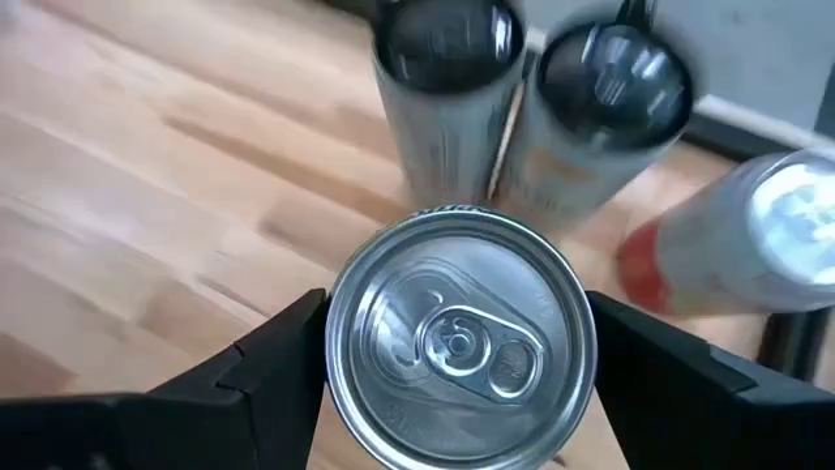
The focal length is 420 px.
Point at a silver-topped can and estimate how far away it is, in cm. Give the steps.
Pixel: (462, 344)
Endpoints: (326, 339), (594, 336)
Size in pixels = √((594 − 326)² + (339 − 336)²) = 268 px
Actual size ≈ 5.5 cm
Depth = focal length × actual size ÷ size in pixels = 420 × 5.5 ÷ 268 = 8.6 cm
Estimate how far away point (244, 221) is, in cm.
29.7
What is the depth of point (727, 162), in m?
0.29
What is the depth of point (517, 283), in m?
0.09
